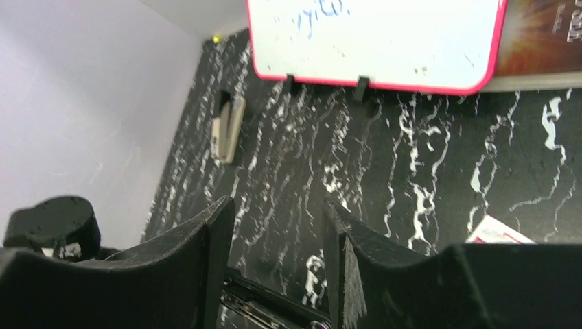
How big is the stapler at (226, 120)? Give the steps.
Actual size ≈ 13.9 cm
Opposite edges: (218, 159), (232, 97)
Apparent size = √((232 - 218)² + (159 - 97)²) = 64 px
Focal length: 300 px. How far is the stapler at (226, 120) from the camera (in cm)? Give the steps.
Distance = focal length × actual size / apparent size = 300 × 13.9 / 64 = 65.2 cm
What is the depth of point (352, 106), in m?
0.450
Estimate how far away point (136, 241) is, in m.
0.815
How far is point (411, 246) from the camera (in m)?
0.332
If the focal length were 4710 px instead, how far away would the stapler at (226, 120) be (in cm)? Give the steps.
Distance = focal length × actual size / apparent size = 4710 × 13.9 / 64 = 1023.0 cm
